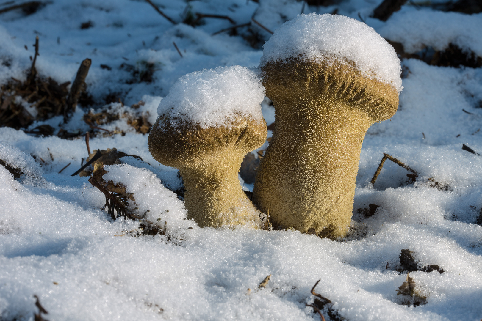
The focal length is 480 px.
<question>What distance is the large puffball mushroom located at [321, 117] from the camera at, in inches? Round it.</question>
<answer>8 in</answer>
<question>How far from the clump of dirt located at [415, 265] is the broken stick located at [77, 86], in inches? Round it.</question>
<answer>10 in</answer>
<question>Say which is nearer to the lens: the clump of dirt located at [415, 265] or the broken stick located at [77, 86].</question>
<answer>the clump of dirt</answer>
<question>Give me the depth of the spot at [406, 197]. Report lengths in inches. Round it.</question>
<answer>10 in</answer>
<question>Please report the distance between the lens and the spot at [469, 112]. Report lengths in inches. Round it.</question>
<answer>14 in</answer>
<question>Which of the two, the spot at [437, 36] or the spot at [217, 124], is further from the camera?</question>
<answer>the spot at [437, 36]</answer>
